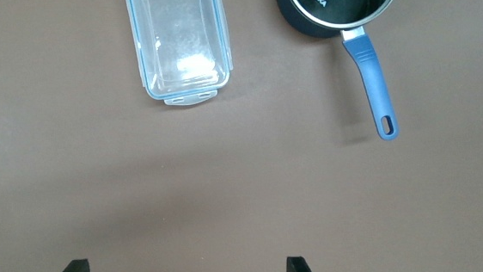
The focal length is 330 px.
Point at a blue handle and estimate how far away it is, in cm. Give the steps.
Location: (358, 46)
Edges: (355, 38), (394, 138)
Span in pixels = √((394 - 355)² + (138 - 38)²) = 107 px
True span ≈ 15.8 cm
Depth = focal length · true span / span in pixels = 330 · 15.8 / 107 = 48.7 cm
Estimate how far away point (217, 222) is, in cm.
59.6
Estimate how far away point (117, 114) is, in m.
0.580
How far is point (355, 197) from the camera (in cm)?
59.3
